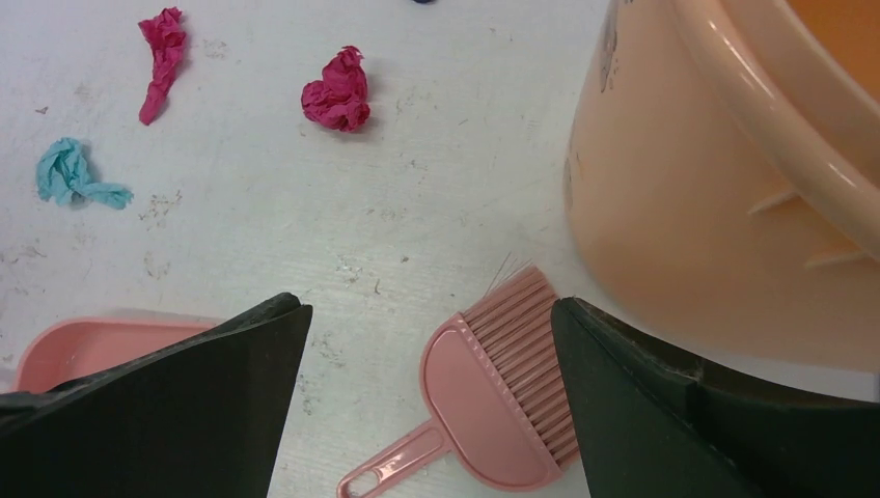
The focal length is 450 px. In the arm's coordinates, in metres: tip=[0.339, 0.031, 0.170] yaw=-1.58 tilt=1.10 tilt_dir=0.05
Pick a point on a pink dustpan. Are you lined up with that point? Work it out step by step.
Pink dustpan: pixel (86, 344)
Going straight down, the gripper lands at: (457, 329)
Error right in the picture ≈ -0.279 m
Error up in the picture ≈ -0.012 m
Picture right, in the arm's axes = (cos(yaw), sin(yaw)) = (cos(-1.58), sin(-1.58)) = (-0.009, -1.000)
Picture up, in the arm's axes = (-sin(yaw), cos(yaw)) = (1.000, -0.009)
Move = error right · picture right + error up · picture up = -0.279 · (-0.009, -1.000) + (-0.012) · (1.000, -0.009) = (-0.009, 0.279) m
Target = tip + move = (0.339, 0.031) + (-0.009, 0.279) = (0.330, 0.310) m
Distance to move = √((-0.009)² + 0.279²) = 0.279 m
Lined up (within 0.02 m)? 0.279 ≥ 0.02, so no
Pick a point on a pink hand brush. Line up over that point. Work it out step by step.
Pink hand brush: pixel (493, 389)
Going straight down, the gripper lands at: (457, 329)
Error right in the picture ≈ 0.023 m
Error up in the picture ≈ -0.040 m
Picture right, in the arm's axes = (cos(yaw), sin(yaw)) = (cos(-1.58), sin(-1.58)) = (-0.009, -1.000)
Picture up, in the arm's axes = (-sin(yaw), cos(yaw)) = (1.000, -0.009)
Move = error right · picture right + error up · picture up = 0.023 · (-0.009, -1.000) + (-0.040) · (1.000, -0.009) = (-0.040, -0.023) m
Target = tip + move = (0.339, 0.031) + (-0.040, -0.023) = (0.299, 0.008) m
Distance to move = √((-0.040)² + (-0.023)²) = 0.046 m
Lined up before moving (within 0.02 m)? 0.046 ≥ 0.02, so no
